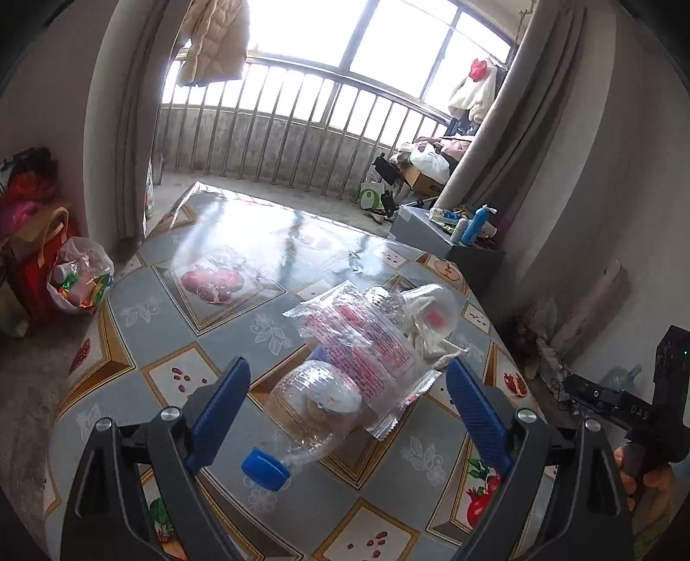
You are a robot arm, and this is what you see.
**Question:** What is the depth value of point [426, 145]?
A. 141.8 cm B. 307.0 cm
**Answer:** A. 141.8 cm

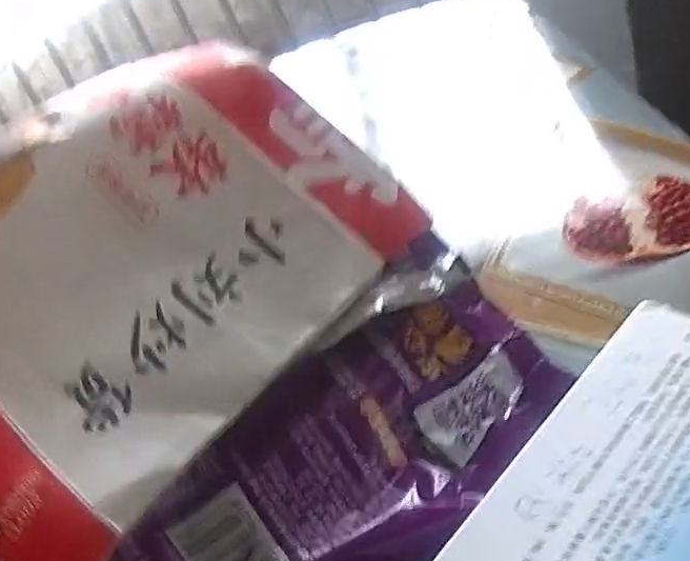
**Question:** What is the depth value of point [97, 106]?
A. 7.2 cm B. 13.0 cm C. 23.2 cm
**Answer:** C. 23.2 cm

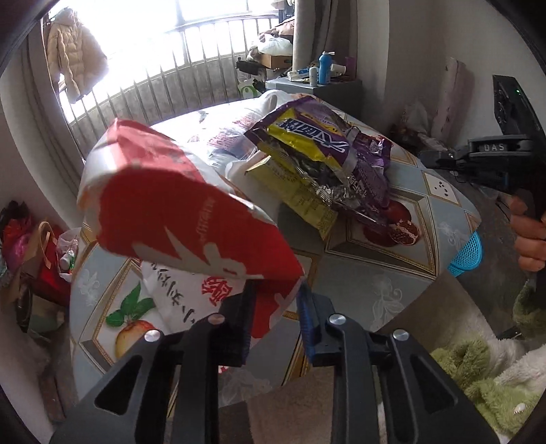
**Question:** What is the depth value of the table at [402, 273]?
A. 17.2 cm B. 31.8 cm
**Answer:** A. 17.2 cm

